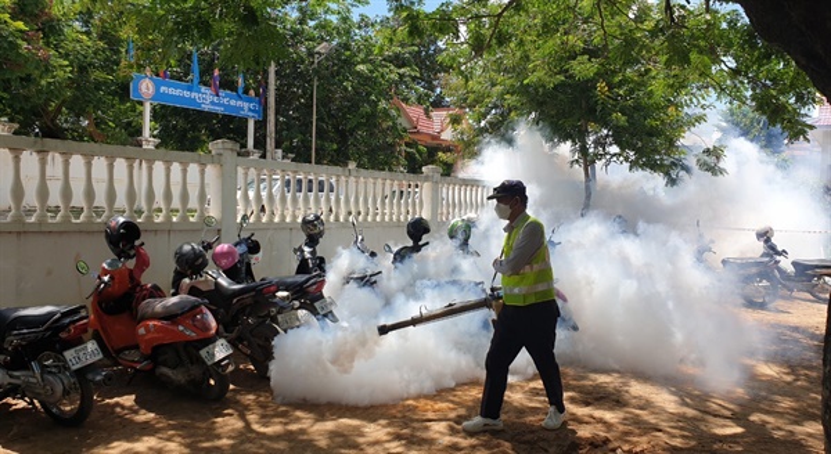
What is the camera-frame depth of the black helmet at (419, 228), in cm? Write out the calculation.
Edge pixels: (408, 237), (426, 219)
True size across the view ≈ 31.0 cm
Size in pixels = √((426 − 408)² + (237 − 219)²) = 25 px
Focal length ≈ 660 px
Depth = focal length × true size / size in pixels = 660 × 31.0 / 25 = 818.4 cm
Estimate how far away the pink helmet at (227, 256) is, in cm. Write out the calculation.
Edge pixels: (211, 256), (239, 256)
True size across the view ≈ 28.0 cm
Size in pixels = 239 − 211 = 28 px
Depth = focal length × true size / size in pixels = 660 × 28.0 / 28 = 660.0 cm
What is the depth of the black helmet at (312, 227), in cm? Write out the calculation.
Edge pixels: (316, 213), (316, 238)
True size across the view ≈ 30.7 cm
Size in pixels = 238 − 213 = 25 px
Depth = focal length × true size / size in pixels = 660 × 30.7 / 25 = 810.5 cm
